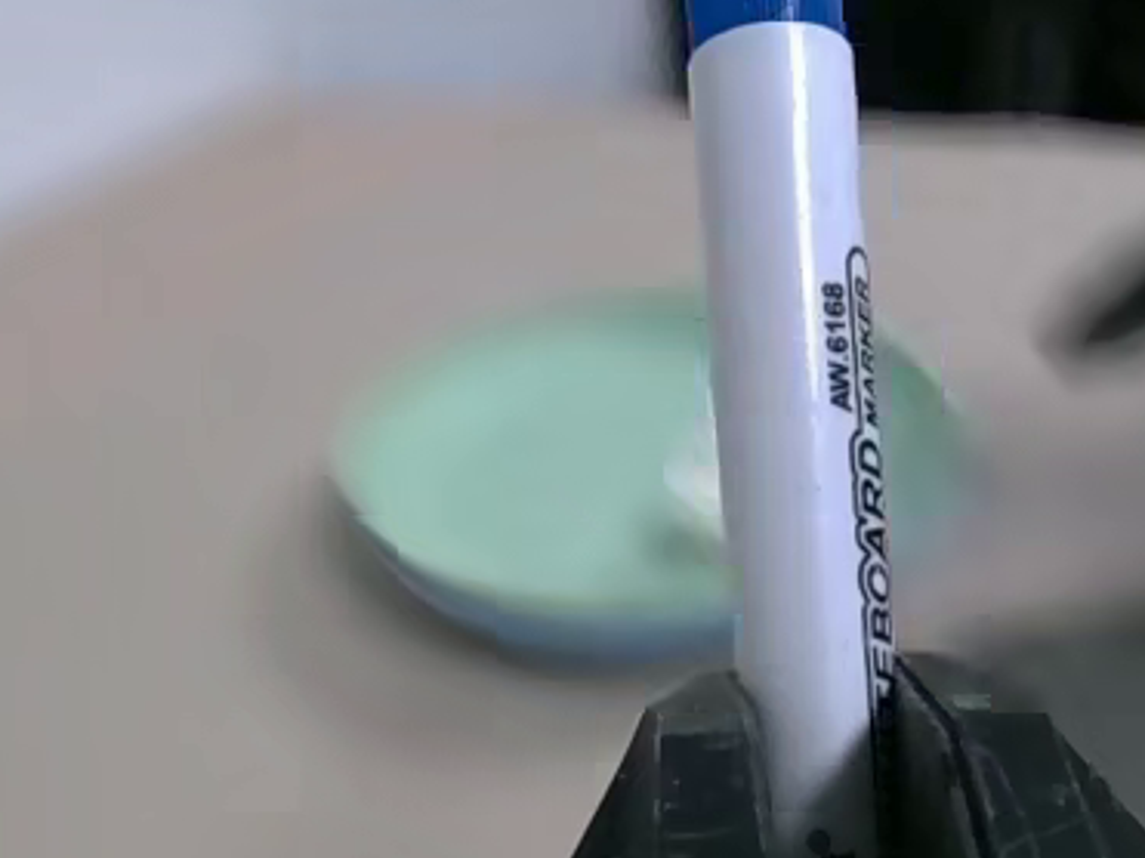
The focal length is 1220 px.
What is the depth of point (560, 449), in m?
0.420
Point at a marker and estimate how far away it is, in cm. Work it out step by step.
Position in the image: (773, 100)
Edge pixels: (741, 611), (885, 600)
Size in pixels = √((885 - 741)² + (611 - 600)²) = 144 px
Real size ≈ 1.2 cm
Distance from the camera = focal length · real size / size in pixels = 1220 · 1.2 / 144 = 10.2 cm
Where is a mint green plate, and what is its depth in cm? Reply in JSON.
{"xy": [504, 470], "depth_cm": 41.1}
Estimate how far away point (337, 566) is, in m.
0.387
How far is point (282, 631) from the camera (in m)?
0.365
